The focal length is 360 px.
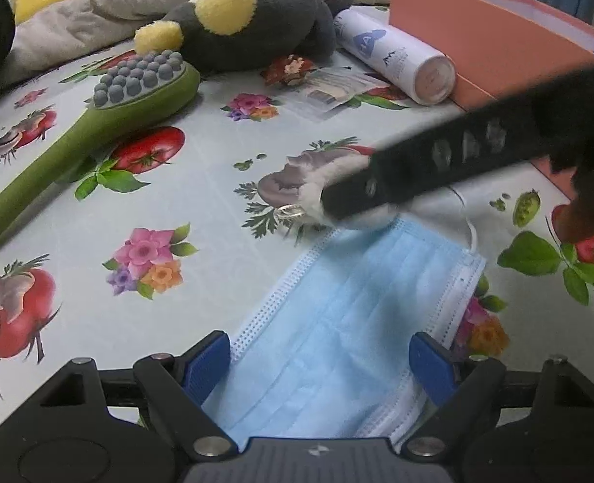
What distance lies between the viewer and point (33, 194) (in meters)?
0.228

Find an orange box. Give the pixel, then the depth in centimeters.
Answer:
(506,41), 24.7 centimeters

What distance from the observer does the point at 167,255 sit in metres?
0.204

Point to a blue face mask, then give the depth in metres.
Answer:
[350, 317], 0.174 metres

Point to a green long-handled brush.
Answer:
(54, 142)

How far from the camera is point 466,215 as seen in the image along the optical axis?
22.2 centimetres

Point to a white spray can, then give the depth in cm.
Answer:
(394, 56), 32.5 cm

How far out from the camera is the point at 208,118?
30.7 centimetres

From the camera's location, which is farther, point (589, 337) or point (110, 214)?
point (110, 214)

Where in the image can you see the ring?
(289, 212)

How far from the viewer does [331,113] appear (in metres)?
0.312

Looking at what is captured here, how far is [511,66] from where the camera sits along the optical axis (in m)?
0.253

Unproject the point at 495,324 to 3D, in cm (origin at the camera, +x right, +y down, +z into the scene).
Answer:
(10.4, 4.3, 16.7)

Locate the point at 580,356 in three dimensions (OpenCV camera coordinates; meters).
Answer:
(0.158, 0.063, 0.150)

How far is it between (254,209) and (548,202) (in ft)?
0.730

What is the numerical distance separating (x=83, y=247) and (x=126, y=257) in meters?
0.038

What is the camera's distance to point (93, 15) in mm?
446

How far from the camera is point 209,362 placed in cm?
12.5

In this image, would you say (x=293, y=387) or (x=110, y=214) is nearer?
(x=293, y=387)

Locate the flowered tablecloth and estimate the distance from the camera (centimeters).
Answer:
[205,202], 23.4 centimeters

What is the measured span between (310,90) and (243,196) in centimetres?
15.1

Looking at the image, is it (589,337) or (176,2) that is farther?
(176,2)

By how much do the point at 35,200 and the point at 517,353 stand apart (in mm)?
355
